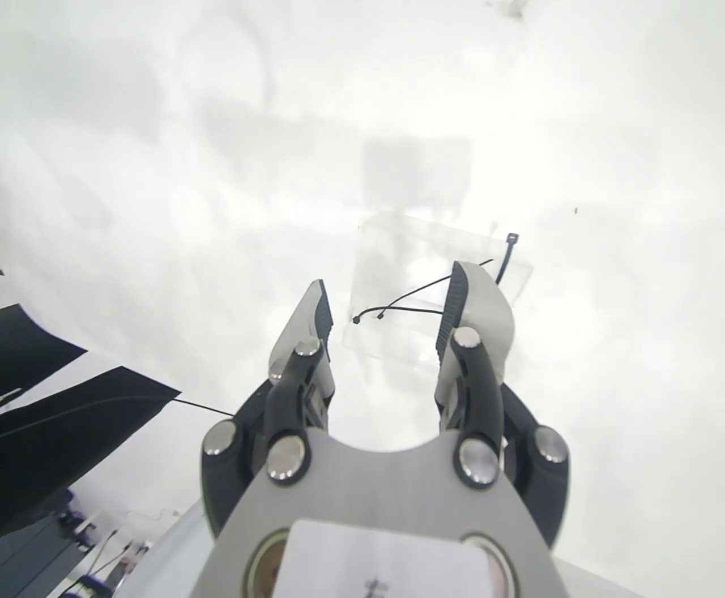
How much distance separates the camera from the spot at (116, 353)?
12.9in, roughly.
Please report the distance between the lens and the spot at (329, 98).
Looks like 6.2in.
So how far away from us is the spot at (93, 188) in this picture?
The spot at (93, 188) sits about 9.1in away.
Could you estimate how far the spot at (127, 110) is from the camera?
It's about 7.6in away.
